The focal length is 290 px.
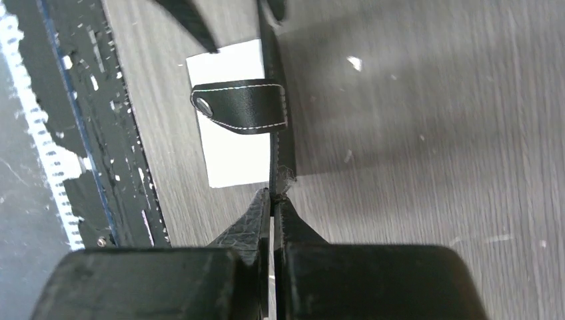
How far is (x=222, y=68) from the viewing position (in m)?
0.22

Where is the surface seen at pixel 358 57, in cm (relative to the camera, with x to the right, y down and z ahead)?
(5.3, -7.1, 19.2)

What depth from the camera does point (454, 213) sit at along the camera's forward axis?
0.645 ft

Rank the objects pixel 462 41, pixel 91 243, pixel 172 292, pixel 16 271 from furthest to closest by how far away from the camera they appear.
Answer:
pixel 16 271, pixel 91 243, pixel 462 41, pixel 172 292

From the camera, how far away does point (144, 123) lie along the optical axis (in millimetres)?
252

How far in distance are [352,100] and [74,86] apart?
0.819 ft

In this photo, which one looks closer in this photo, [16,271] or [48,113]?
[48,113]

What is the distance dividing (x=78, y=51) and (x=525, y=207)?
368 millimetres

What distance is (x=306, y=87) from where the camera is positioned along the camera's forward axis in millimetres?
206

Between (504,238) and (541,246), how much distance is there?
21mm

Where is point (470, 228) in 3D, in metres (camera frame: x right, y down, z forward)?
(0.131, 0.044, 0.196)

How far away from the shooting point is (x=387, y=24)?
183mm

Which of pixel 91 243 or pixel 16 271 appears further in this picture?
pixel 16 271

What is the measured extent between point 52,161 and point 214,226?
18.5cm

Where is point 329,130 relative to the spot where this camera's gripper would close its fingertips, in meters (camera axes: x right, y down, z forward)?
(0.039, -0.042, 0.059)

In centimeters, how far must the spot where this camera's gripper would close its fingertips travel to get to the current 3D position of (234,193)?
9.9

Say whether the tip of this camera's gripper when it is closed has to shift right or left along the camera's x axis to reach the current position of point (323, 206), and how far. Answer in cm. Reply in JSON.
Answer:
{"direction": "right", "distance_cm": 3.7}

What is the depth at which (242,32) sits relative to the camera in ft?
0.69

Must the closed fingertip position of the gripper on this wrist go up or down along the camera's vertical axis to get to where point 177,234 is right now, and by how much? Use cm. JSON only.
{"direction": "down", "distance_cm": 4.8}

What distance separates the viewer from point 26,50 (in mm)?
267

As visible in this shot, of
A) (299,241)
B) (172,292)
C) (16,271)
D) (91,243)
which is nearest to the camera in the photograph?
(172,292)

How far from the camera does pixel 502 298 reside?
20.0 centimetres

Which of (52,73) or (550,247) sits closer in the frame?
(550,247)

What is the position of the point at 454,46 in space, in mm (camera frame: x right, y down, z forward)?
(108, -72, 176)

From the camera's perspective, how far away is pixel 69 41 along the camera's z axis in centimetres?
25.4

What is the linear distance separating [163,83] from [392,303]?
0.814 ft

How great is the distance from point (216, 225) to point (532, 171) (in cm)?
23.2
